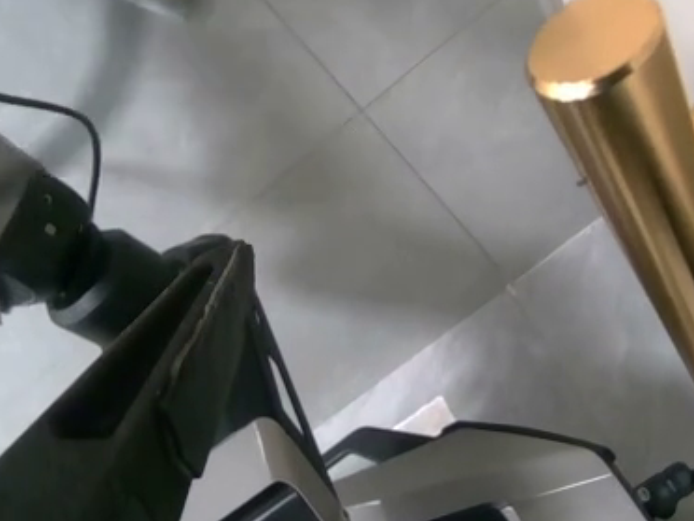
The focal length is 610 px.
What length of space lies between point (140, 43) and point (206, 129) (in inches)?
3.88

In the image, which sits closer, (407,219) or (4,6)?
(4,6)

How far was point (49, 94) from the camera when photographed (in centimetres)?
57.8

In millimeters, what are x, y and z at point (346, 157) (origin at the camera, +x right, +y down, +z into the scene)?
(2, -112, 678)

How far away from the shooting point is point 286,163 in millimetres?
672

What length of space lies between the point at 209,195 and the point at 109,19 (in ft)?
0.657

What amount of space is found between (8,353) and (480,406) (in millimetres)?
552

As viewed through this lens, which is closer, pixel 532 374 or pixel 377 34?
pixel 377 34

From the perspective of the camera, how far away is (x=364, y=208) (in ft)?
2.384

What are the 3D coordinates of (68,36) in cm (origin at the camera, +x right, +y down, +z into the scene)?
(-22.5, -18.4, 54.4)

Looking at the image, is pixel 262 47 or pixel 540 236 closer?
pixel 262 47

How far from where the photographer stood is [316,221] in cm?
72.9

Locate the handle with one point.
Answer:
(668,219)

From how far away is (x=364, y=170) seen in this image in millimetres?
693

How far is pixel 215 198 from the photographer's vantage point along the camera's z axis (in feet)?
2.268

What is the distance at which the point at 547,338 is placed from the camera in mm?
785

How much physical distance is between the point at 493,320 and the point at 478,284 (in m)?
0.057

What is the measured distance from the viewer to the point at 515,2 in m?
0.580
